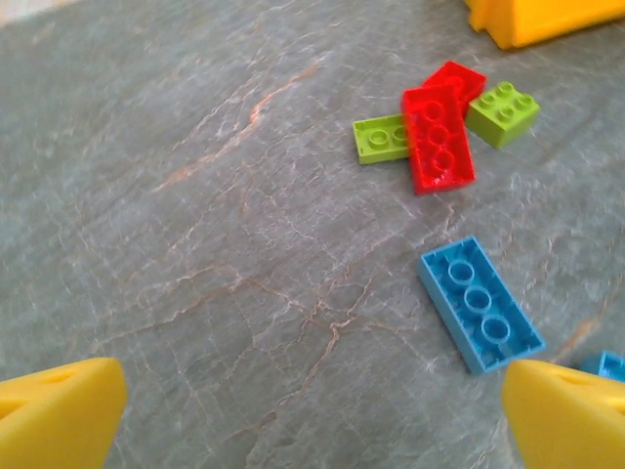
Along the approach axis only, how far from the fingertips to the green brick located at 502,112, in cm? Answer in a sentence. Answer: Depth-wise, along the approach, the green brick located at 502,112 lies in front of the fingers by 18.7 centimetres.
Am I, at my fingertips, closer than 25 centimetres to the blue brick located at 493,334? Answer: Yep.
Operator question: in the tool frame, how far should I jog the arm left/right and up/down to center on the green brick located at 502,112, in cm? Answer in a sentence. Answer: In the gripper's frame, pointing the fingers straight at the green brick located at 502,112 calls for a shift of 12.1 centimetres to the right and 3.6 centimetres up.
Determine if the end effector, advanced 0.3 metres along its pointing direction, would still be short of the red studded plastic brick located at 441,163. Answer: Nope.
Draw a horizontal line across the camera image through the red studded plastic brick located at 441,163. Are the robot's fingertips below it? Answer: Yep.
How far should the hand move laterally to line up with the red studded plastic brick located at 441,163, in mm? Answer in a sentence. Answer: Centering the tool tip on the red studded plastic brick located at 441,163 calls for a sideways translation of 79 millimetres to the right.
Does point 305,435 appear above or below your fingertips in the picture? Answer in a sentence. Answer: Point 305,435 appears below the fingertips in the picture.
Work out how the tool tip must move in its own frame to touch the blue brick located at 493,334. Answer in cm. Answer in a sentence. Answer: In gripper coordinates, the offset from the fingertips to the blue brick located at 493,334 is 9.0 centimetres to the right, 5.5 centimetres down and 8.2 centimetres forward.
